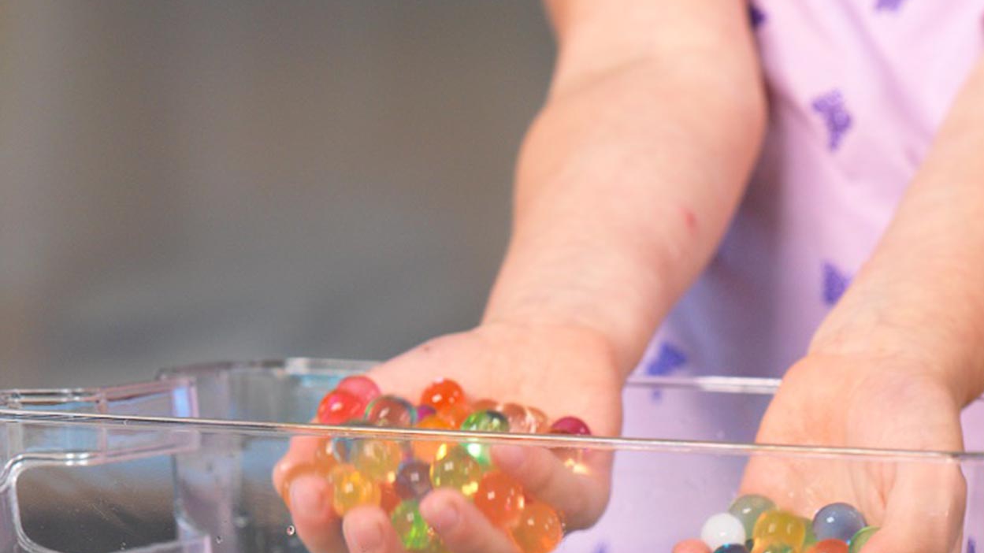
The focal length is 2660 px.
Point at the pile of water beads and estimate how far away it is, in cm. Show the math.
Position in the image: (432, 464)
Edges: (316, 421), (557, 514)
Size in the image = sqrt((557 - 316)**2 + (514 - 421)**2) = 258 px
Real size ~ 6.3 cm
Depth = focal length * real size / size in the image = 2660 * 6.3 / 258 = 65.0 cm
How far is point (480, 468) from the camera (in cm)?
63.5
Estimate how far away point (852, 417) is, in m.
0.71
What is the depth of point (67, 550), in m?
0.67
